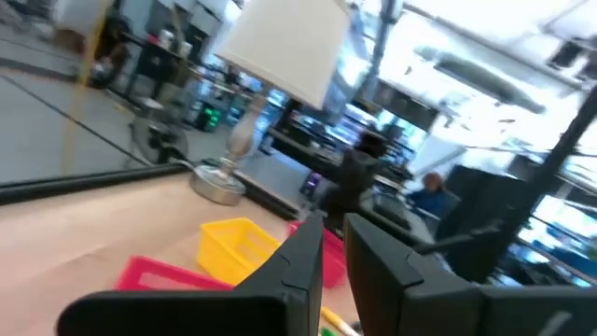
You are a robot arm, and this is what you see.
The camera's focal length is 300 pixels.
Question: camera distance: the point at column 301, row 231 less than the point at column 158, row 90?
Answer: Yep

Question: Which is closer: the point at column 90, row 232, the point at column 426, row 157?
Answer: point at column 90, row 232

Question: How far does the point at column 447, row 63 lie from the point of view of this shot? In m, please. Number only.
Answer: 4.40

